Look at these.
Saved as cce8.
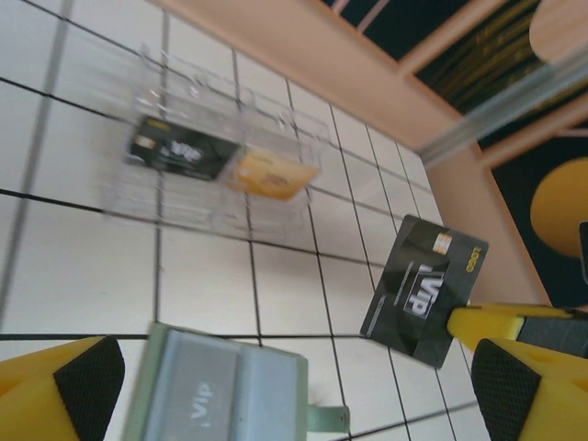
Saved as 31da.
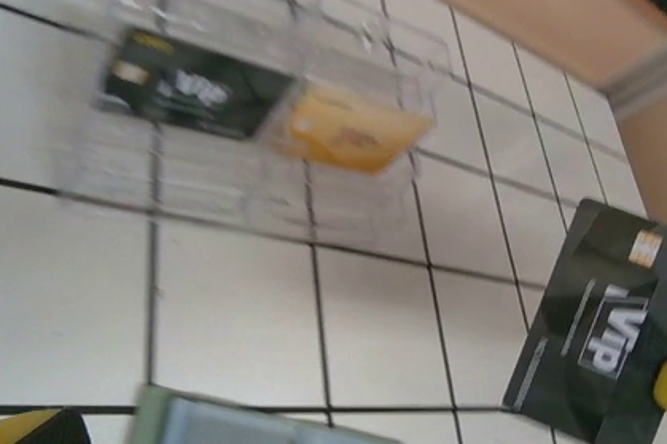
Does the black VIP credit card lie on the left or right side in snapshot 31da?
Left

